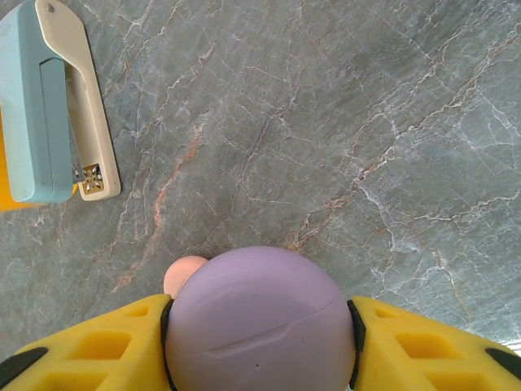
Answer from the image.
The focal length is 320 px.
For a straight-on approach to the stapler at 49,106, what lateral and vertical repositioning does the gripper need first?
Left by 15.2 cm, then up by 3.0 cm.

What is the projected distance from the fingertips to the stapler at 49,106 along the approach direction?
15.9 cm.

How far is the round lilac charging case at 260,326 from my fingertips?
2.1 cm.

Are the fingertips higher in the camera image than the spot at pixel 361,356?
Yes.

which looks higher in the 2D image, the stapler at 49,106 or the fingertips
The stapler at 49,106.

